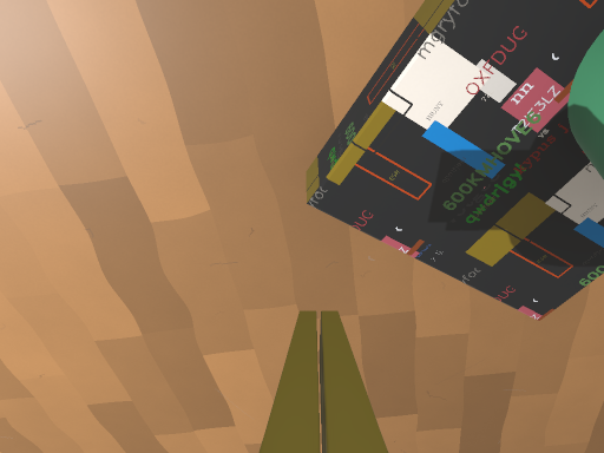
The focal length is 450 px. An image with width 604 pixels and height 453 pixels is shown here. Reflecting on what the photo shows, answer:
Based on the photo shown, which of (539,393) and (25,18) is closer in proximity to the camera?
(25,18)

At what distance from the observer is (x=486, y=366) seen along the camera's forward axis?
0.225m

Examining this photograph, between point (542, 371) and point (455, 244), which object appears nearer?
point (455, 244)

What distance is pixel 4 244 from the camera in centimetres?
17.9

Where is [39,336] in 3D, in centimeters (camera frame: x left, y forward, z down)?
(12.3, 21.2, 5.2)

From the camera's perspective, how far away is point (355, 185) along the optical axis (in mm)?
138

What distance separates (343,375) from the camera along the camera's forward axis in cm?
8.6

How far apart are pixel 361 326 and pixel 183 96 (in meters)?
0.126

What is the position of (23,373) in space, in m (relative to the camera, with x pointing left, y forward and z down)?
(0.141, 0.228, 0.074)

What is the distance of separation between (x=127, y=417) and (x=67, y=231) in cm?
12.9

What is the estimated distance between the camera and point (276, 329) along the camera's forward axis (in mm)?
209

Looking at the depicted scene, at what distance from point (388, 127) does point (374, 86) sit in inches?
0.60

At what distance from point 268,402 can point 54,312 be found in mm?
116

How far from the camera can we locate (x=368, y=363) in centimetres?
22.4

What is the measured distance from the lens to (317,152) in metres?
0.155

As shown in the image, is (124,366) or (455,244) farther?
(124,366)

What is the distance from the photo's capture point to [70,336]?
0.695 ft
